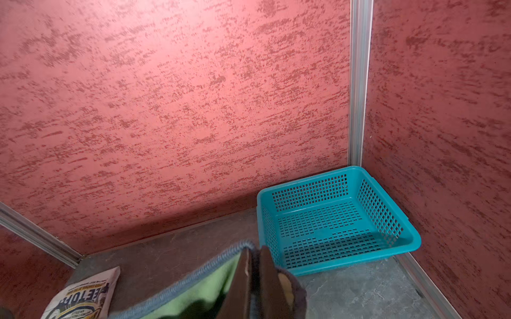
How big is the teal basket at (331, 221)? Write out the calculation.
Physical size ≈ 36.3 cm
Edge pixels: (259, 238), (397, 205)
Apparent size = √((397 − 259)² + (238 − 205)²) = 142 px
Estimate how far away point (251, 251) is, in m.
0.087
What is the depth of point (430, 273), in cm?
44.0
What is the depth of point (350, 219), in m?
0.557
